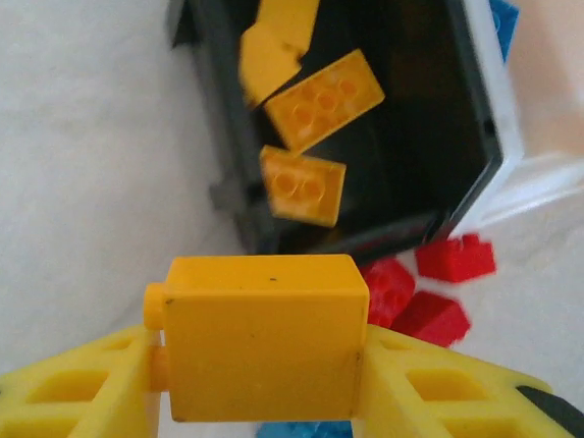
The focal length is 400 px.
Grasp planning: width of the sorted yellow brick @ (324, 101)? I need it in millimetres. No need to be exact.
31
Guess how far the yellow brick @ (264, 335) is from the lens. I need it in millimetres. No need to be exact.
76
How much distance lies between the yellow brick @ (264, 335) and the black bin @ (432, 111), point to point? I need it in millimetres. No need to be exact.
165
